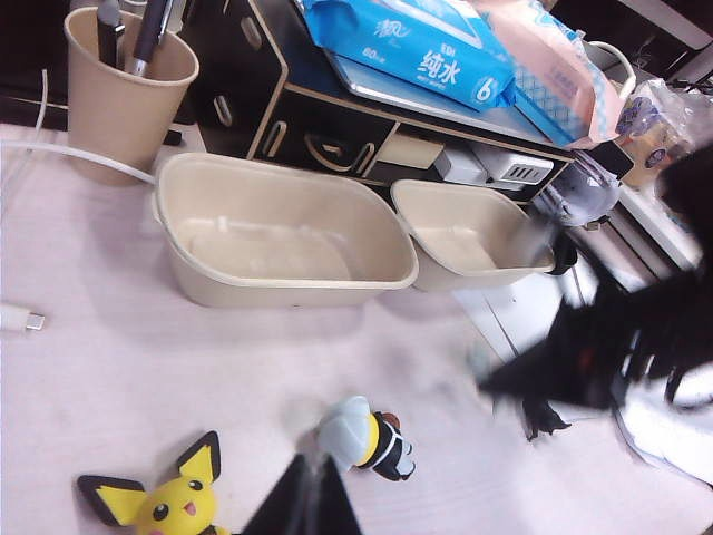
TCP centering move for the blue wipes pack at (418, 50)	right: 45 mm, up: 37 mm
measured fingertip distance to the black desk organiser at (324, 124)	308 mm
the blue wipes pack at (418, 50) forward distance from tips along the tool axis	352 mm
